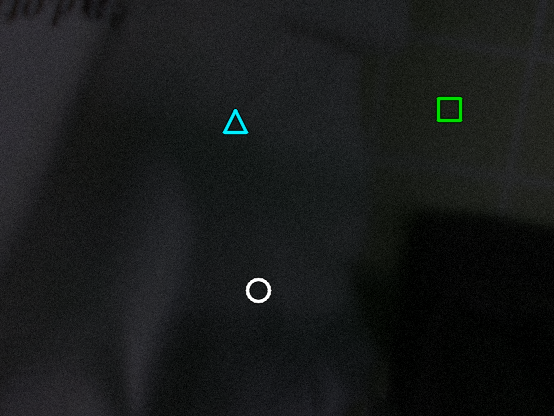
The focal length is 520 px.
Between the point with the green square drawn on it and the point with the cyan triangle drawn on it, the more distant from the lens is the point with the green square drawn on it.
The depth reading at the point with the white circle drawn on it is 3.8 inches.
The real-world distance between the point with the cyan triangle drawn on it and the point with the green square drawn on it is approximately 3.7 inches.
